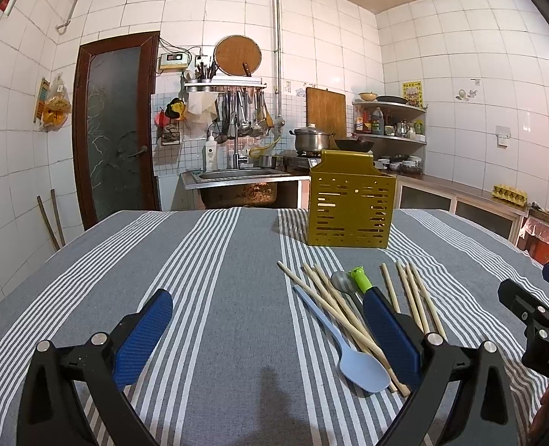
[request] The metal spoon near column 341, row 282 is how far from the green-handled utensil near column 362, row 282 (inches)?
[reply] 1.1 inches.
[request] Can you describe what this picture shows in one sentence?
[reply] Robot grippers reach over a striped tabletop holding several utensils and a yellow slotted container, with a white-tiled kitchen in the background.
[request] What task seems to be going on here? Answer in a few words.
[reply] Putting utensils into the holder
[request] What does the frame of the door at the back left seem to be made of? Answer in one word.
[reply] Wood
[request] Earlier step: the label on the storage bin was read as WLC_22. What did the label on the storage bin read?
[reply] The storage bin's label read WLC_22.
